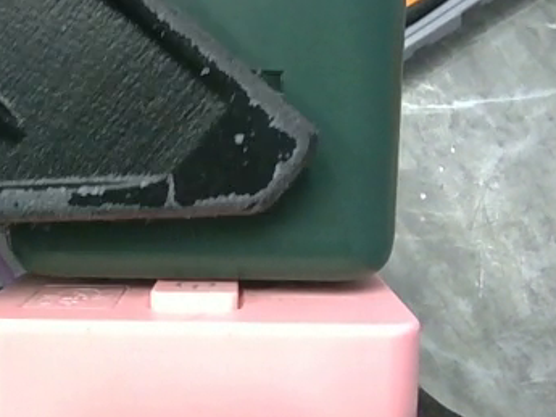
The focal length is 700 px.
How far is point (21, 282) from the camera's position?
0.101 m

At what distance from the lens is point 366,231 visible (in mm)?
98

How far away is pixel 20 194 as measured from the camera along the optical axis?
0.269 ft

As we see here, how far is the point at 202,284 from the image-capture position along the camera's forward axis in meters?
0.096

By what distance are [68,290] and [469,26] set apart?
30.4 centimetres

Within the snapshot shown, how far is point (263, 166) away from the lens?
86 millimetres

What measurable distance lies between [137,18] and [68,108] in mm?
13

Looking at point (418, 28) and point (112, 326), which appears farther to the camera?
point (418, 28)

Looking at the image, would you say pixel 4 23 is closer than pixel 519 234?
Yes

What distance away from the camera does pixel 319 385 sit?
8.8 cm

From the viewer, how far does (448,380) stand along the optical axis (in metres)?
0.322

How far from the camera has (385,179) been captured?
0.099 m

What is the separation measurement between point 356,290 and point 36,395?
0.154 ft

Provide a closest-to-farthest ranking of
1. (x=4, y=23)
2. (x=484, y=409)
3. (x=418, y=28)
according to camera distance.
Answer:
(x=4, y=23) → (x=484, y=409) → (x=418, y=28)

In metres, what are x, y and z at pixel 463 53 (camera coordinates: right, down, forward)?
(0.089, -0.074, 0.354)

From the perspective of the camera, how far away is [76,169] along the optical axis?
0.272 ft

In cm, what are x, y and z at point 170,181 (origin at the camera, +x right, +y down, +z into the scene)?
(-1.3, -0.3, 8.5)

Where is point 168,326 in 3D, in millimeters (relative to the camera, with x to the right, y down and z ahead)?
(-14, 15, 87)

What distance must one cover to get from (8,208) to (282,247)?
3.6cm

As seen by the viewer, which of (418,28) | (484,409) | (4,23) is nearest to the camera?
(4,23)

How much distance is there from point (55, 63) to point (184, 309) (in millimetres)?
35

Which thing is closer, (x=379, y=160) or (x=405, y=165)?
(x=379, y=160)

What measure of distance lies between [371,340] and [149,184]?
0.111 ft
